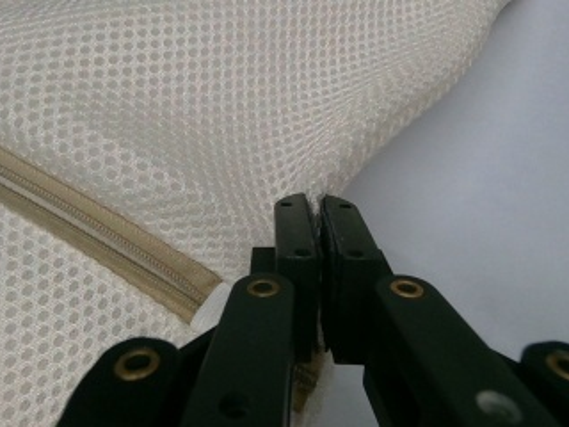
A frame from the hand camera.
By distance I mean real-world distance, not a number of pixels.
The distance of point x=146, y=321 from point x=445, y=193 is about 12 cm.
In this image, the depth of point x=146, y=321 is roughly 11 cm.
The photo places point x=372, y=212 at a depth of 15 cm.
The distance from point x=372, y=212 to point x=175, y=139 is 8 cm.
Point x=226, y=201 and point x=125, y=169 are 4 cm apart.
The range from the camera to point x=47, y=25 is 16 cm.
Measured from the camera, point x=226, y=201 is 13 cm away.
